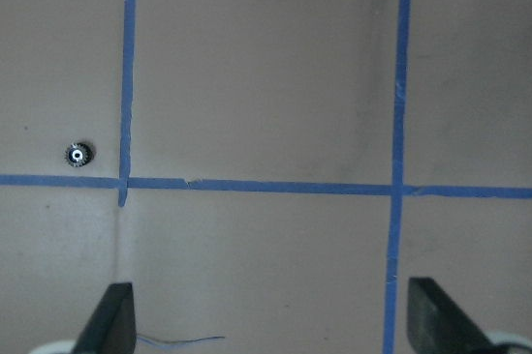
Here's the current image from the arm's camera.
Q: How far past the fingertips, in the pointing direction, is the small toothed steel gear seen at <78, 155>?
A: About 9.8 inches.
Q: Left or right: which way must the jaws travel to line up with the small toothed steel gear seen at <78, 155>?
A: Left.
